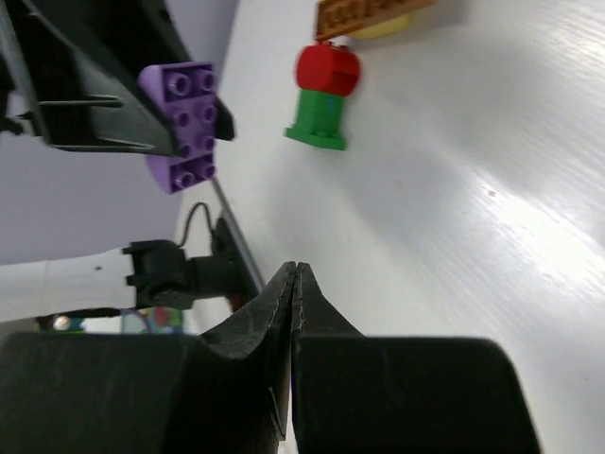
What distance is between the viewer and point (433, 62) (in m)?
0.260

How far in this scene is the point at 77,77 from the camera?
179 millimetres

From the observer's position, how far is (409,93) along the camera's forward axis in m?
0.279

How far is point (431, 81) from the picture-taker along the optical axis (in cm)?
26.2

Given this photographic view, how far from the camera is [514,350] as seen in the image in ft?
0.708

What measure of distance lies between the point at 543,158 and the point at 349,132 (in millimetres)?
173

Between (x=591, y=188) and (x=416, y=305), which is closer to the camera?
(x=591, y=188)

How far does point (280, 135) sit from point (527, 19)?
0.292m

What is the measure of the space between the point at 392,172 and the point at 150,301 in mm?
348

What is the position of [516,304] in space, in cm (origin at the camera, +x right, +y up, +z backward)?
(12.1, -4.6, -21.5)

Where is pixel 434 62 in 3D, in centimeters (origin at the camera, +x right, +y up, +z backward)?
(8.8, 11.4, -25.9)

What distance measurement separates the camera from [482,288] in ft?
0.763

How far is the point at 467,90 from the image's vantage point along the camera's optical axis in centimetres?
23.9

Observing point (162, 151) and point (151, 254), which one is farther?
point (151, 254)

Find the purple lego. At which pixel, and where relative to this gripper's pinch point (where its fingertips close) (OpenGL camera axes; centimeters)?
(184, 124), offset (-5.4, 6.6, -2.5)

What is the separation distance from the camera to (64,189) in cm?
67.5

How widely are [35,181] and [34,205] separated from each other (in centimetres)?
5.3

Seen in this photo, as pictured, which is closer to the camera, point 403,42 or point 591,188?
point 591,188
